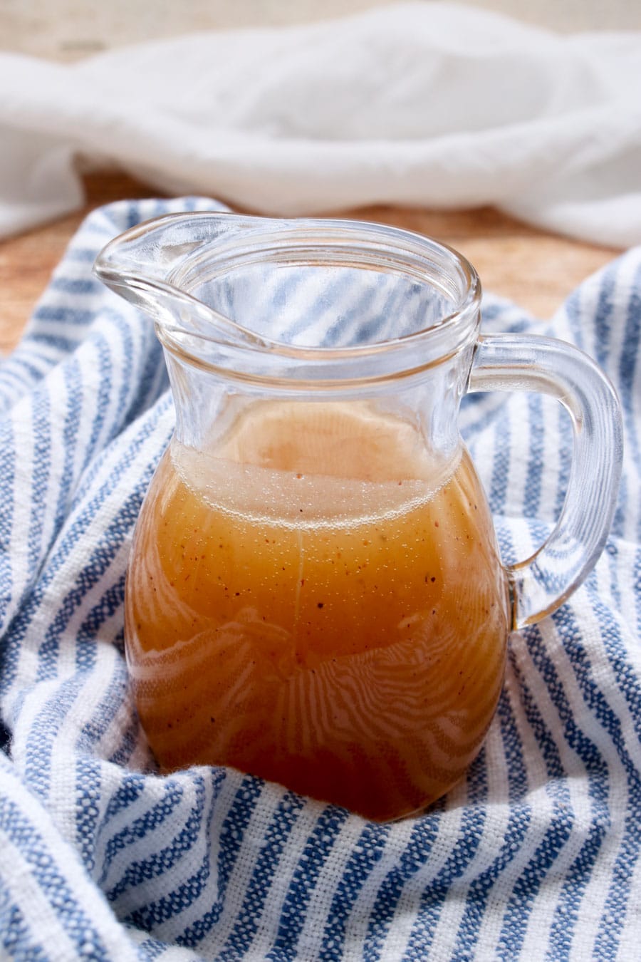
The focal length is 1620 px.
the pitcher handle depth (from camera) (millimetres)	354
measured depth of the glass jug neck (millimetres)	375
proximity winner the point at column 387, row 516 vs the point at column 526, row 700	point at column 387, row 516
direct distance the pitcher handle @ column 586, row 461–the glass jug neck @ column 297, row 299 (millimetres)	77
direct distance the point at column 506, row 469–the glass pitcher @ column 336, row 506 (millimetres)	124
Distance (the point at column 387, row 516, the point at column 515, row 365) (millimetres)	44
